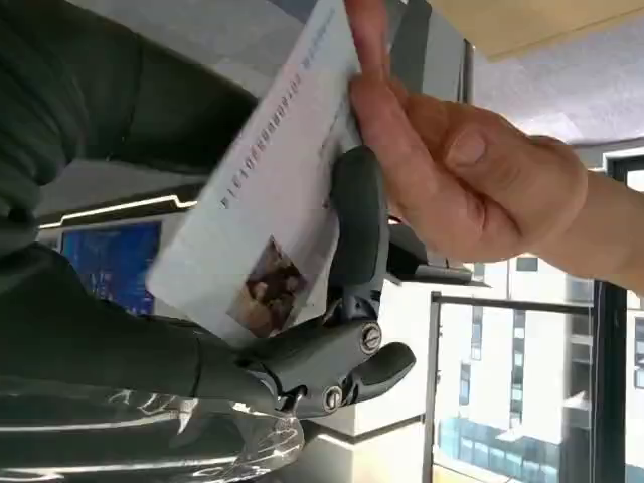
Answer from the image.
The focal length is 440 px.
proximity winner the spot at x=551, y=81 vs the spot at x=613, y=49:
The spot at x=613, y=49.
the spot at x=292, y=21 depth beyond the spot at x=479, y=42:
1.24 meters.
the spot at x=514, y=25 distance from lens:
0.48 meters.
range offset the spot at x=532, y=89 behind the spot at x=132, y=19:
0.35 meters.
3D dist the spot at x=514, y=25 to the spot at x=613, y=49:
1.75 meters.
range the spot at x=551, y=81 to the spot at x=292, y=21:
1.31 meters.
